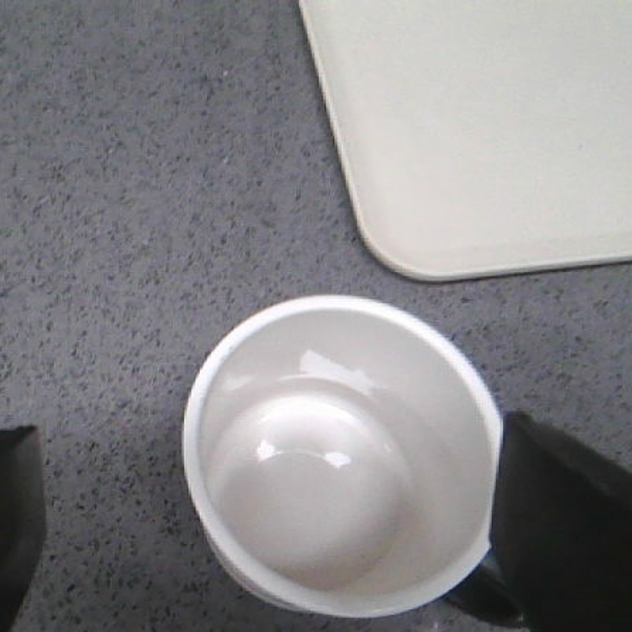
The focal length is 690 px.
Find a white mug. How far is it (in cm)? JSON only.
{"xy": [343, 428], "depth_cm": 28.1}
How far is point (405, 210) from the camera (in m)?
0.339
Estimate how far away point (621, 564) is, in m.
0.080
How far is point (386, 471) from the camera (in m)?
0.270
